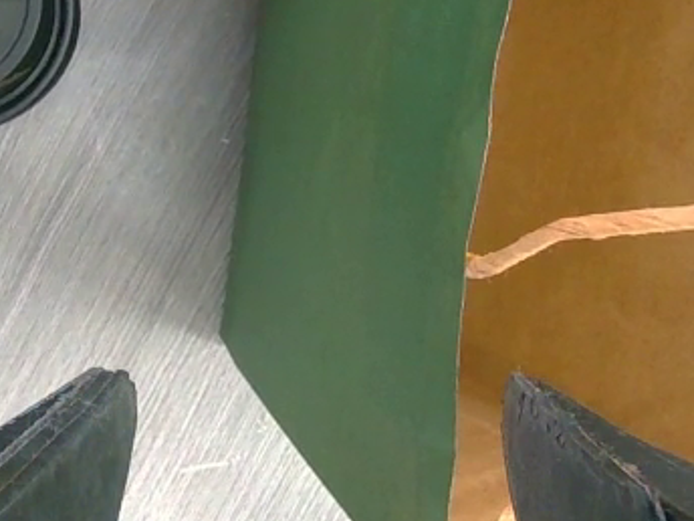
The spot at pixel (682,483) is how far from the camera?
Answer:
About 0.090 metres.
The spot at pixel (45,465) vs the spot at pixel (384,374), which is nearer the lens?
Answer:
The spot at pixel (45,465) is closest.
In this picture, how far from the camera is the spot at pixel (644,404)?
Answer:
I'd say 0.263 metres.
